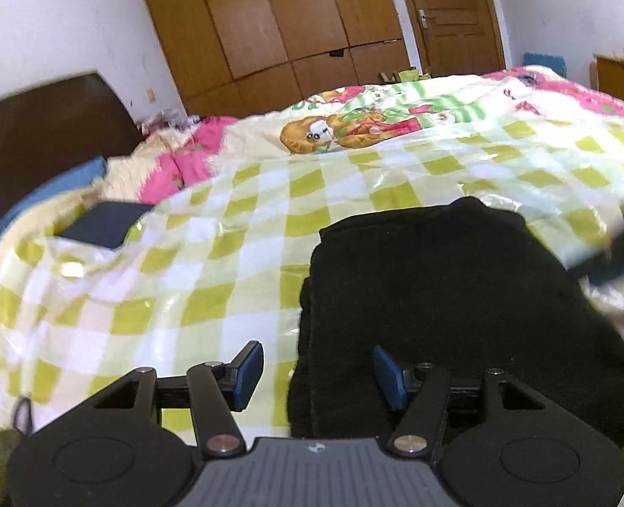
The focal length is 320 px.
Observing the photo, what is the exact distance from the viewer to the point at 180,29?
1741mm

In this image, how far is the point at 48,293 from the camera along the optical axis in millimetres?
379

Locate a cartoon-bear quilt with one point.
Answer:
(356,128)

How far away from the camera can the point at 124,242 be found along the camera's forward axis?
20.66 inches

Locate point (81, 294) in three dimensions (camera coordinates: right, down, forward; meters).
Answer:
(-0.331, 0.052, 0.368)

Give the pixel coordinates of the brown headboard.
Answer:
[36,128]

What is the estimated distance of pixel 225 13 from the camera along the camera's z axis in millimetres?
1703

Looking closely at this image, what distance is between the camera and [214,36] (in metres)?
1.801

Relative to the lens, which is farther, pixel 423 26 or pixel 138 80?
pixel 423 26

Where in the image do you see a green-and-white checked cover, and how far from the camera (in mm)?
[211,277], 360 mm

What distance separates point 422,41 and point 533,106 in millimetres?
2315

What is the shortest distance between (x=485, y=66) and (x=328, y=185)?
2983 millimetres

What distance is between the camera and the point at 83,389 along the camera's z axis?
0.260 meters

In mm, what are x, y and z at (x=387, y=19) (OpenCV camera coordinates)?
(520, -1676, 1765)

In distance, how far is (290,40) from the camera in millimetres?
1848

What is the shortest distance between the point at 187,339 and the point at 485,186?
15.48 inches

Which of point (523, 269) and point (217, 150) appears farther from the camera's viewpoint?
point (217, 150)

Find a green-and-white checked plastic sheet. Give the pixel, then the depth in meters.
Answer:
[237, 252], 0.388 meters

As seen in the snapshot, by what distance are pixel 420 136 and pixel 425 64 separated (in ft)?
8.084

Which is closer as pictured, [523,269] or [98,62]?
[523,269]

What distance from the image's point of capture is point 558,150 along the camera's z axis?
0.414m
